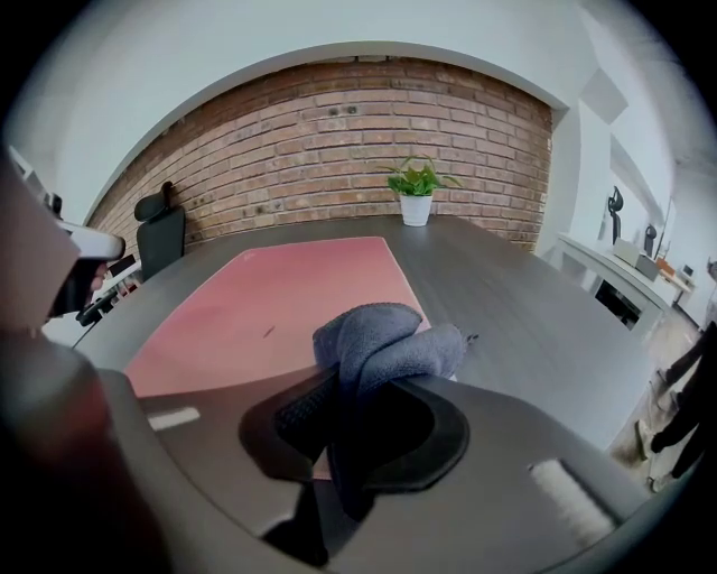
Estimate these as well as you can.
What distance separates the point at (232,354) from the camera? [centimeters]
14.9 cm
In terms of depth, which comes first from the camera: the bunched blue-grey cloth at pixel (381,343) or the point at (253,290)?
the bunched blue-grey cloth at pixel (381,343)
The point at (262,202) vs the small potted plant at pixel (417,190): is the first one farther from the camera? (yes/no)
yes
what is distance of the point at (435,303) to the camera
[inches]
7.8 in
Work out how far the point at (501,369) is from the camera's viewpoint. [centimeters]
11.5 cm
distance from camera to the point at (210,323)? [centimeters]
18.9 cm
